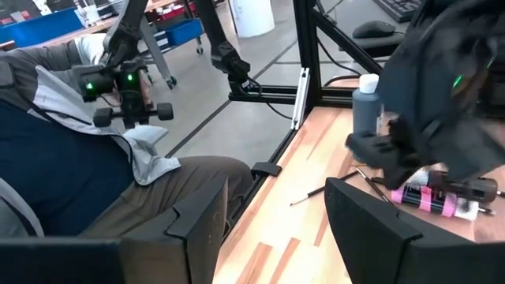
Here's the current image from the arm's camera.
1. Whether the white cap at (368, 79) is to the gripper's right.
yep
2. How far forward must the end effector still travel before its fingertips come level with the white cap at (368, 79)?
About 0.314 metres, forward only.
